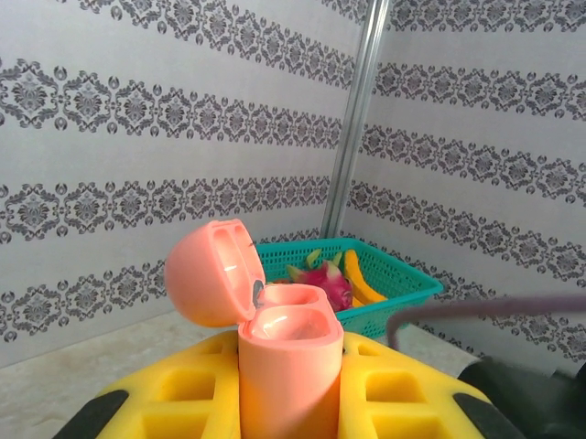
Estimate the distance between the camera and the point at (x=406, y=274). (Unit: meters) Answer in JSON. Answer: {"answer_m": 0.737}
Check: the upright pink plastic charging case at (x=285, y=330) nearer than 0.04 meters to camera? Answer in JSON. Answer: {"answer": false}
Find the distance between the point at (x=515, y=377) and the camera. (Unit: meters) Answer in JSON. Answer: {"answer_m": 0.140}
